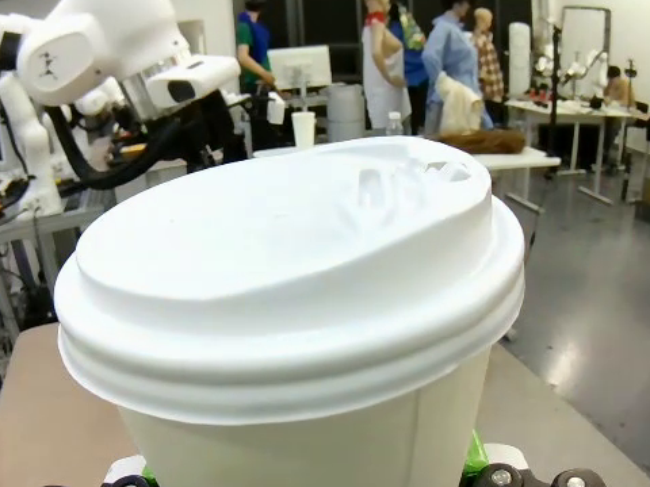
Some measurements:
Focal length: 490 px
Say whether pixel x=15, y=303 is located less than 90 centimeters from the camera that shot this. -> No
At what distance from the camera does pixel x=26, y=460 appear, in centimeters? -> Maybe 51.2 centimeters.
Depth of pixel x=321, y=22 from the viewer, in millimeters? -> Maybe 6064 millimeters.
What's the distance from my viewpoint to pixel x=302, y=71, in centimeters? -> About 493.4 centimeters from the camera.
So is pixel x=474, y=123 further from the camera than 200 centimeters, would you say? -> Yes
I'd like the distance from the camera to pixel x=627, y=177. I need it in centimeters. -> Looks like 451.1 centimeters.
